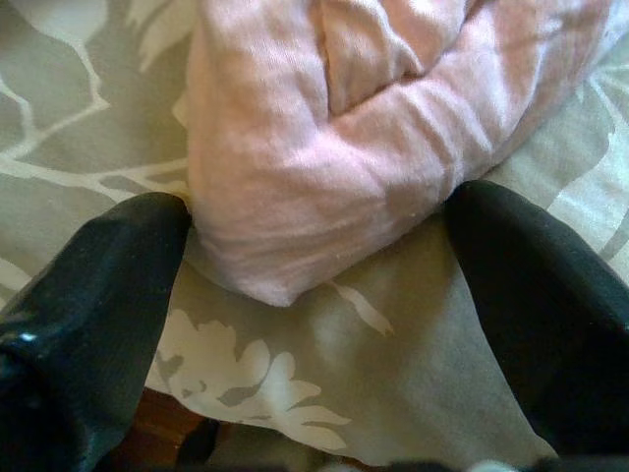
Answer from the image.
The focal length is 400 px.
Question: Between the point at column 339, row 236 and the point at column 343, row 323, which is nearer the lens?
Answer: the point at column 339, row 236

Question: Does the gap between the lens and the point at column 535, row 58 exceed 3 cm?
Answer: yes

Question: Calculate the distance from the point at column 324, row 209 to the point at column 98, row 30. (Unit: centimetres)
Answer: 7.3 cm

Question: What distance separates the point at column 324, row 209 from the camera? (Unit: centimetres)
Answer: 7.8 cm

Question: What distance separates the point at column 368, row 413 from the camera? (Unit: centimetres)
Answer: 11.5 cm

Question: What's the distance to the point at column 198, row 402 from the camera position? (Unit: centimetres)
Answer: 13.2 cm

